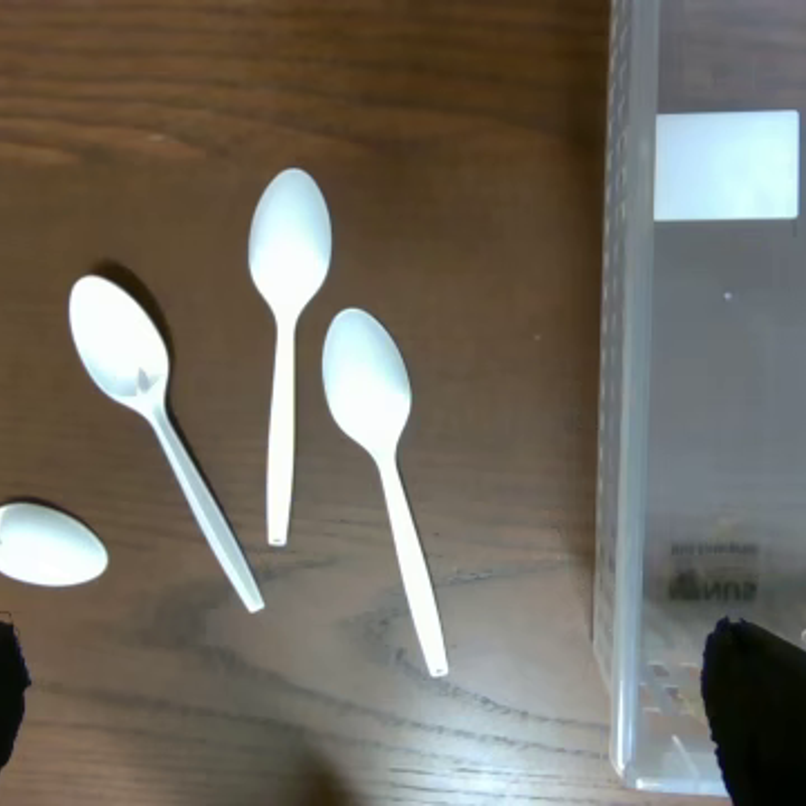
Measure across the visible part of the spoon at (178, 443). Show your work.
Physical span: about 14.0 cm
Edge pixels: (81, 281), (241, 548)
Apparent span = sqrt((241 - 81)^2 + (548 - 281)^2) = 311 px
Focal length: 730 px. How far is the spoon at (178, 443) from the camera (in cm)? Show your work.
Depth = focal length * physical span / apparent span = 730 * 14.0 / 311 = 32.9 cm
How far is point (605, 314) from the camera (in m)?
0.312
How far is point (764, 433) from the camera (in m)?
0.309
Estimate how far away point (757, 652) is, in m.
0.082
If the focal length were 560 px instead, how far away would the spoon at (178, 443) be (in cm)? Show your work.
Depth = focal length * physical span / apparent span = 560 * 14.0 / 311 = 25.2 cm
